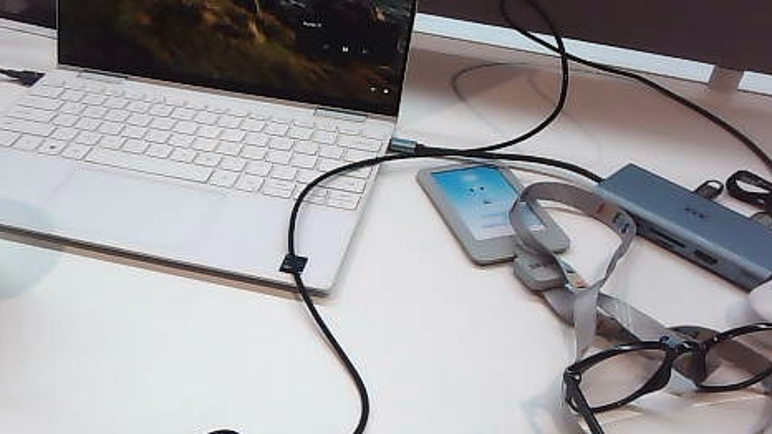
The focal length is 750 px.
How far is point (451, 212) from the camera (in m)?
0.51
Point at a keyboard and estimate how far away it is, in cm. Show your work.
Pixel: (222, 143)
Opposite edges: (6, 110), (354, 162)
Span in the image = sqrt((354 - 6)**2 + (162 - 110)**2) = 352 px
Actual span ~ 27.9 cm
Depth = focal length * actual span / span in the image = 750 * 27.9 / 352 = 59.4 cm
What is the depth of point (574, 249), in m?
0.49
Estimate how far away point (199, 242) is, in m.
0.48
